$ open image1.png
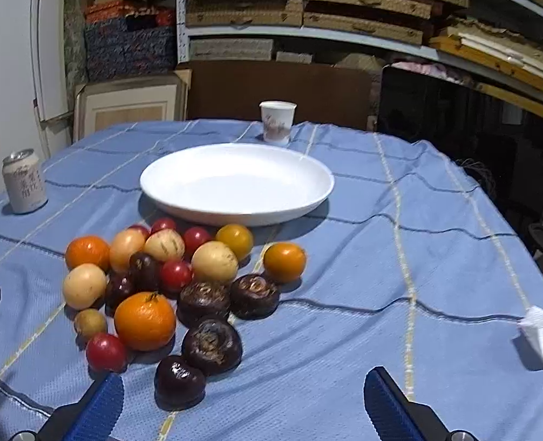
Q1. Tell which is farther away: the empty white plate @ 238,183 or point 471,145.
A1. point 471,145

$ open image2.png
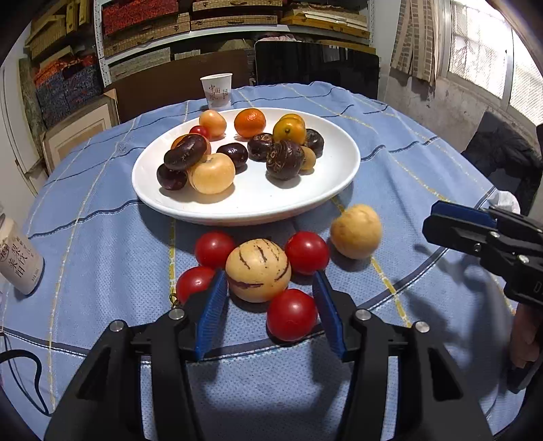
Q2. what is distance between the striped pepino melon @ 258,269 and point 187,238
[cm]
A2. 8.7

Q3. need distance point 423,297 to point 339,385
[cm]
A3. 9.5

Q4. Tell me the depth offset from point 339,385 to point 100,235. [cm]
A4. 8.2

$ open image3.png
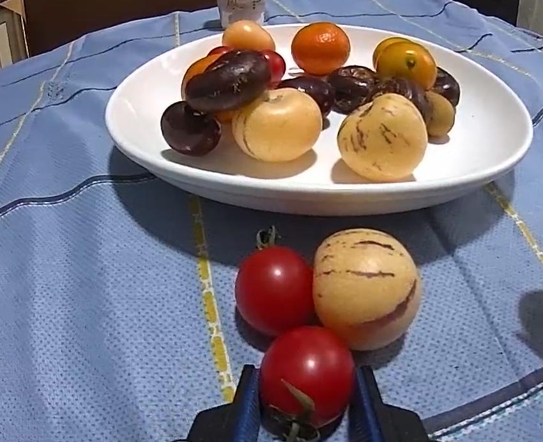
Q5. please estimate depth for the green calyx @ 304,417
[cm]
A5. 9.7

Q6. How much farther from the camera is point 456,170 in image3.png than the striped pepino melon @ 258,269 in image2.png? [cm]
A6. 8.0

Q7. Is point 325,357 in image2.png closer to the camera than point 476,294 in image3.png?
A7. yes

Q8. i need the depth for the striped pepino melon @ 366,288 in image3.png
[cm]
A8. 11.1

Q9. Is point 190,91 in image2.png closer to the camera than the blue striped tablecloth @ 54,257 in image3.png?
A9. no

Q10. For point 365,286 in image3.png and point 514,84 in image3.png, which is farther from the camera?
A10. point 514,84 in image3.png

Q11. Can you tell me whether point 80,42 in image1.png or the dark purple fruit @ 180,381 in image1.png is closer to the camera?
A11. dark purple fruit @ 180,381 in image1.png

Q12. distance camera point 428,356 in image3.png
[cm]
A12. 12.7

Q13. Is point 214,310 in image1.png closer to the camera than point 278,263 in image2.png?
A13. no

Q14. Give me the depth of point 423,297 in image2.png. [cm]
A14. 12.5

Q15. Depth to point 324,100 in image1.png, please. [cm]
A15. 143.3

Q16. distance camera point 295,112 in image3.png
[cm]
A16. 18.1

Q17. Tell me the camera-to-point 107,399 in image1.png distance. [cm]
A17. 8.4

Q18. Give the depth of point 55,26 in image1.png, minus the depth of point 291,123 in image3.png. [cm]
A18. 107.0

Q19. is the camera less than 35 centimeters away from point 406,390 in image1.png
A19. yes

